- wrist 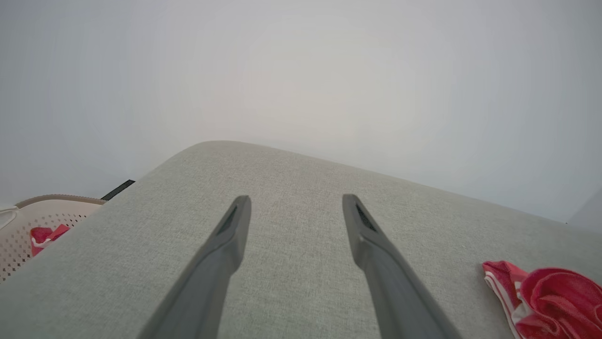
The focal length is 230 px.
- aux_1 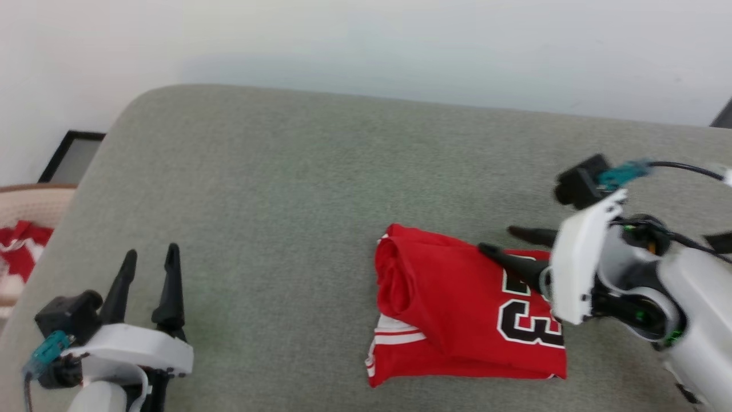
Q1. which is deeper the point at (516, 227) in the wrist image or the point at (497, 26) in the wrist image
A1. point at (497, 26) in the wrist image

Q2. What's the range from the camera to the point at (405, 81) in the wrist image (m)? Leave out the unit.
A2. 0.507

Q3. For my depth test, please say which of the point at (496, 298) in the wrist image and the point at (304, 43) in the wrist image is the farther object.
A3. point at (304, 43) in the wrist image

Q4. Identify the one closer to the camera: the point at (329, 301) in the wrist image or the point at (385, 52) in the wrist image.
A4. point at (329, 301) in the wrist image

